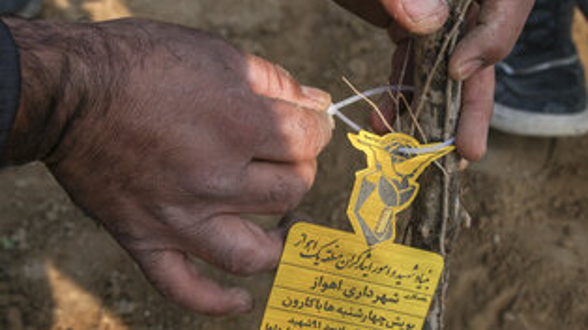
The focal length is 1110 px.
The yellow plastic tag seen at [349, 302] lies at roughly 18.3 inches from the camera.
